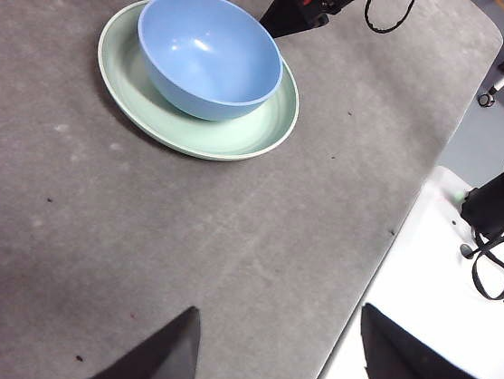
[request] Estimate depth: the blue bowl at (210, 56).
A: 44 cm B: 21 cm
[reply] A
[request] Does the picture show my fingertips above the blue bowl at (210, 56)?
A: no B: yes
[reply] A
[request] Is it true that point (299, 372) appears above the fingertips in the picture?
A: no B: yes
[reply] A
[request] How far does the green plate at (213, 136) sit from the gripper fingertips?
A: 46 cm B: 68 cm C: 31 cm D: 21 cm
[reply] C
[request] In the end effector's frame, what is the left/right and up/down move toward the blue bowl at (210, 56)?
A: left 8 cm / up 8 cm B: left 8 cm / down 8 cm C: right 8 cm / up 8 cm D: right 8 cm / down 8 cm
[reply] A
